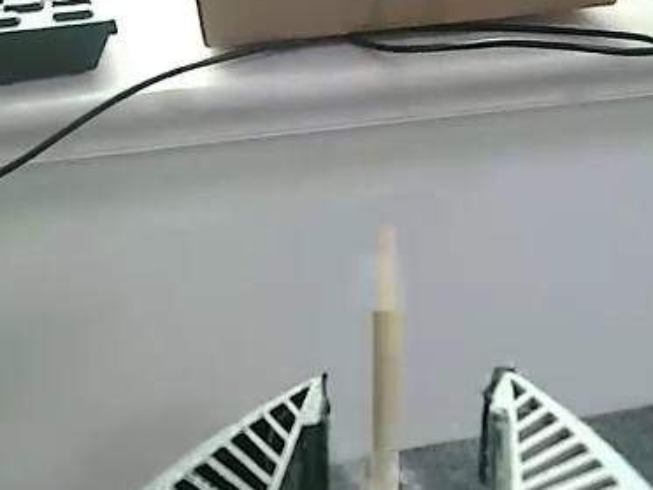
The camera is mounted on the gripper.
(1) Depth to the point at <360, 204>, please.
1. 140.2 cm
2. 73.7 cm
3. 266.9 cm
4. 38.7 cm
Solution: 4. 38.7 cm
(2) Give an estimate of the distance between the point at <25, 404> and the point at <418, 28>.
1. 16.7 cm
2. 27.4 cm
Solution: 2. 27.4 cm
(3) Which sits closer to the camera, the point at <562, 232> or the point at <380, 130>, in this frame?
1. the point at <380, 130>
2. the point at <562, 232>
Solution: 1. the point at <380, 130>
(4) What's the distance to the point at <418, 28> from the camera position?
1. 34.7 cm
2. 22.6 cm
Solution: 1. 34.7 cm
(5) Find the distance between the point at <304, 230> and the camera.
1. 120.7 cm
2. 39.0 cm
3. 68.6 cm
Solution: 2. 39.0 cm
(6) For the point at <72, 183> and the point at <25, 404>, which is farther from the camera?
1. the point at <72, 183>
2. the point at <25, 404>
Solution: 2. the point at <25, 404>
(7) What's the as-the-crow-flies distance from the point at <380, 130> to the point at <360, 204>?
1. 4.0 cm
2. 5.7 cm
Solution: 1. 4.0 cm
